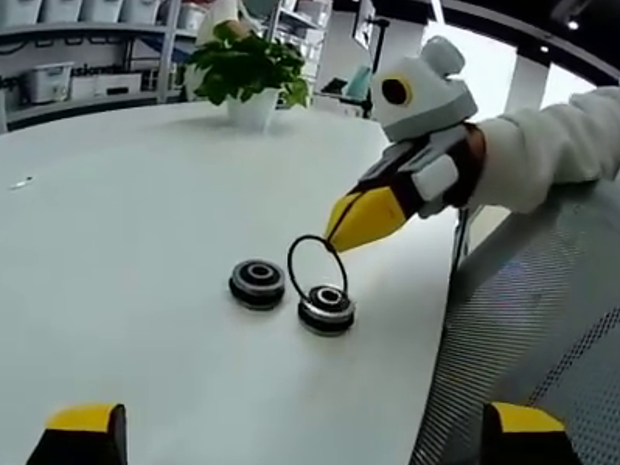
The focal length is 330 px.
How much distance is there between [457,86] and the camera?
0.215 metres

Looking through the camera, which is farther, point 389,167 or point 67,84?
point 67,84

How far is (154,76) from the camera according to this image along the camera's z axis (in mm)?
2523

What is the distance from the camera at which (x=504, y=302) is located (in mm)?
260

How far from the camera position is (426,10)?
4.447 meters

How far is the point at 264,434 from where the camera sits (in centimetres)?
14.9

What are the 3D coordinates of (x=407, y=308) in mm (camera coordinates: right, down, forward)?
(86, 66, 274)

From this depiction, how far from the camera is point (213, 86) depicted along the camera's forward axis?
830 mm

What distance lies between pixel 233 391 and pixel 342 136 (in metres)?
0.993

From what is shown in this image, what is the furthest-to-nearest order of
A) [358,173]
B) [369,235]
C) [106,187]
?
[358,173], [106,187], [369,235]

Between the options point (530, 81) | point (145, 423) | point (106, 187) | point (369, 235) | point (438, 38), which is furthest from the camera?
point (530, 81)

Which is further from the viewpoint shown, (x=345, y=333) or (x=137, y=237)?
(x=137, y=237)

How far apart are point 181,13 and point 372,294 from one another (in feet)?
9.738

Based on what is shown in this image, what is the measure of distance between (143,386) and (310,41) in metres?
5.127

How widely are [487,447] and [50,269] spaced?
32.7cm

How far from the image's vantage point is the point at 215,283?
258 mm

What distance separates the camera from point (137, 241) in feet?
0.959

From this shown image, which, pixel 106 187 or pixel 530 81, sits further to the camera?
pixel 530 81

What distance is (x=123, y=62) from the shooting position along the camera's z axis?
2.347 metres

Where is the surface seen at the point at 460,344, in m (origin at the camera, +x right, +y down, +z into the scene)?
(0.140, 0.101, 0.268)

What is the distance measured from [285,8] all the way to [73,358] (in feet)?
13.699

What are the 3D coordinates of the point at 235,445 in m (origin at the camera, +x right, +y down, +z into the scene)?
(-0.039, 0.108, 0.139)

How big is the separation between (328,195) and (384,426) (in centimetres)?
37.3
